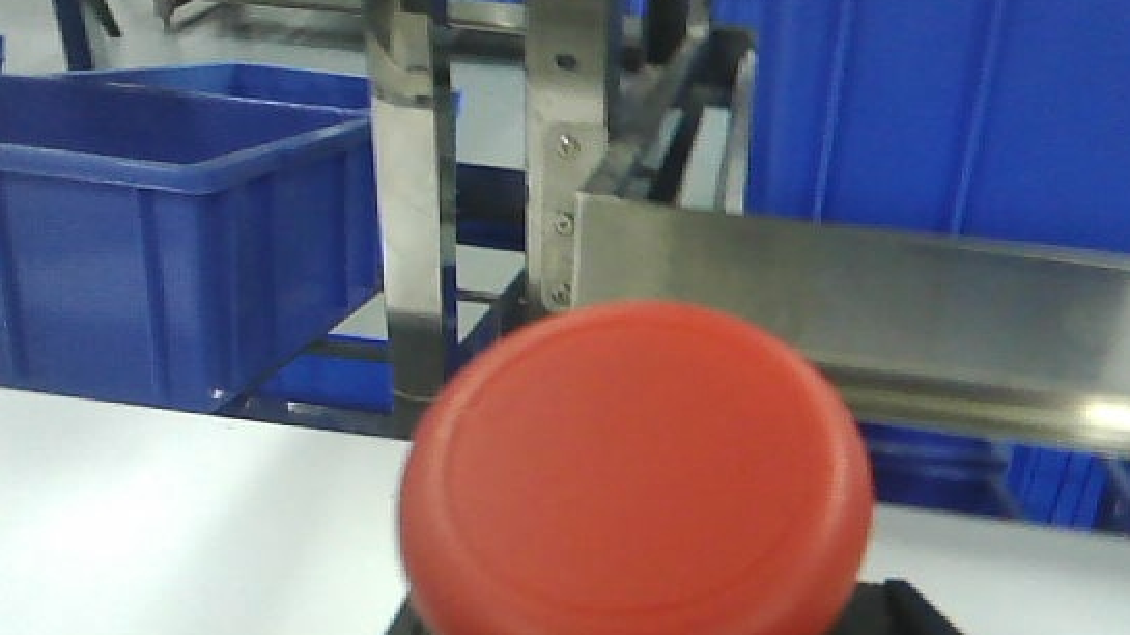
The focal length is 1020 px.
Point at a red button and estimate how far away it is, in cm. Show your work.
Location: (639, 480)
Endpoints: (401, 510), (869, 510)
Size in pixels = 869 - 401 = 468 px
Physical size: about 3.6 cm
Depth = focal length * physical size / size in pixels = 1020 * 3.6 / 468 = 7.8 cm
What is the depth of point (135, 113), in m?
0.950
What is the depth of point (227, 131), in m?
0.947
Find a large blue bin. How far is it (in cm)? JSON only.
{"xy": [187, 235], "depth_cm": 64.4}
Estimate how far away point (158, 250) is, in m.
0.648
